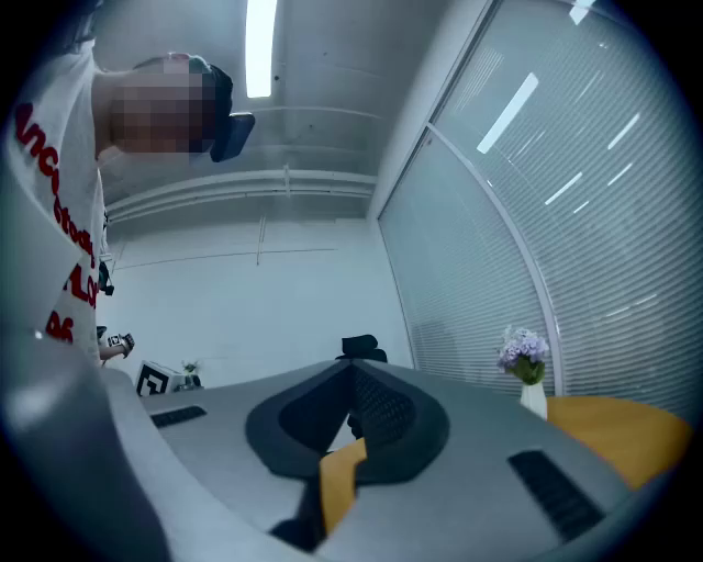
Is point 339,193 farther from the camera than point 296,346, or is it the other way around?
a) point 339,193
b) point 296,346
a
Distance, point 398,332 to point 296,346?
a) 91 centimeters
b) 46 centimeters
a
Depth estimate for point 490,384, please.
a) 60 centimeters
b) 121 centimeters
a
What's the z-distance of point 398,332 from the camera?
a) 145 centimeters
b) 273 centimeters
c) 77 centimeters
a
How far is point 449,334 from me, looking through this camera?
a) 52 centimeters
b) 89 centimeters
b
